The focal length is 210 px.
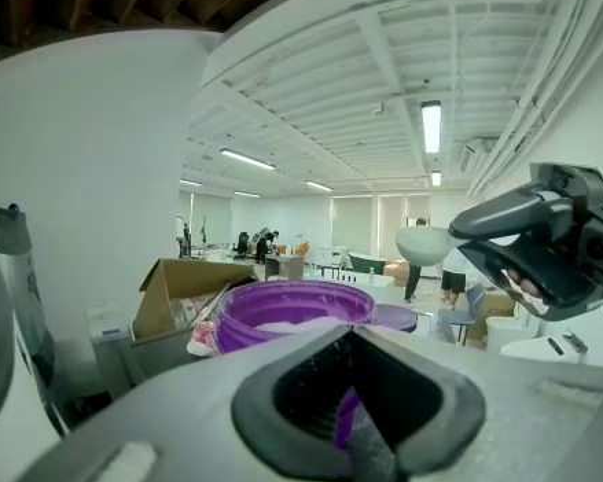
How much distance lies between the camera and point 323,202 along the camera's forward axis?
435.1cm

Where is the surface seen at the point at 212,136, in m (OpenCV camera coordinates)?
(-1.536, -1.678, 3.183)

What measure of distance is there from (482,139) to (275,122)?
297.6cm

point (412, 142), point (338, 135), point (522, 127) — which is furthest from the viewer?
point (338, 135)

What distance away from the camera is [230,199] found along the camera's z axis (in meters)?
4.737

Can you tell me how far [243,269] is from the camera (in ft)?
3.758

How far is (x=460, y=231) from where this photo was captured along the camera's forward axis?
0.125 metres

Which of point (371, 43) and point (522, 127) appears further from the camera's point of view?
point (522, 127)

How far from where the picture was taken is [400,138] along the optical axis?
2580 millimetres

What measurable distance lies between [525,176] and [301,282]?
11.205ft

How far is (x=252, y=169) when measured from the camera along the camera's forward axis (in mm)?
3973

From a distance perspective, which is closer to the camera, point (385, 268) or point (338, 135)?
point (338, 135)

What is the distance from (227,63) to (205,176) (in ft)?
10.155

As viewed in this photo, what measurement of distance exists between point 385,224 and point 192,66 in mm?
3998

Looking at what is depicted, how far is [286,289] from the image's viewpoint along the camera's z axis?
295 mm

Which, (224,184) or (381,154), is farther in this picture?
(224,184)

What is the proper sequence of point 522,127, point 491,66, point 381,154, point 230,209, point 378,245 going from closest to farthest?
point 491,66 → point 522,127 → point 381,154 → point 378,245 → point 230,209

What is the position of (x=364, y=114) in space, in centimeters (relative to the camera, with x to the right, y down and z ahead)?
(72.3, -155.8, 218.8)

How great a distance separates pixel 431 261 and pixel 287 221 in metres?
4.530

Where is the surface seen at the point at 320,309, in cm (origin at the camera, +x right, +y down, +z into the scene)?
(2.5, 9.8, 29.0)

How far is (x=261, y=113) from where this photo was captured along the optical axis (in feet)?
7.756

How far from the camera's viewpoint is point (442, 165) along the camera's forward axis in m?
3.111

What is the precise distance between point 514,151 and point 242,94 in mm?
3722
